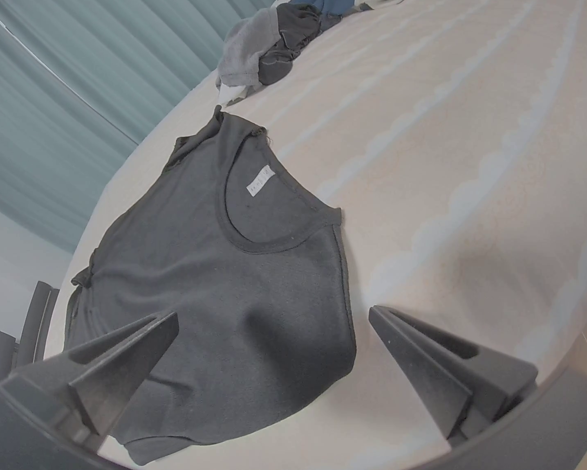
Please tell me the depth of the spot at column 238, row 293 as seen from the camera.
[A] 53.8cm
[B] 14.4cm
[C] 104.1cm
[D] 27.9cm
B

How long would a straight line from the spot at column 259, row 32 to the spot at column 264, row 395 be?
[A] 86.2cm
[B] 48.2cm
B

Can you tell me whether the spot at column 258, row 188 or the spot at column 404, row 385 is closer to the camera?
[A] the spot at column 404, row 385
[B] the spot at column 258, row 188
A

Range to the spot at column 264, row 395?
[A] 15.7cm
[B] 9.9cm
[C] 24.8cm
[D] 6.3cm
B

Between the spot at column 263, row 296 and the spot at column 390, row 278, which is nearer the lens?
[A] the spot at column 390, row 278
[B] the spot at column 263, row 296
A

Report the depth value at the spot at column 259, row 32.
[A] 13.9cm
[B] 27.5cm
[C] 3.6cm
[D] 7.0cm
B

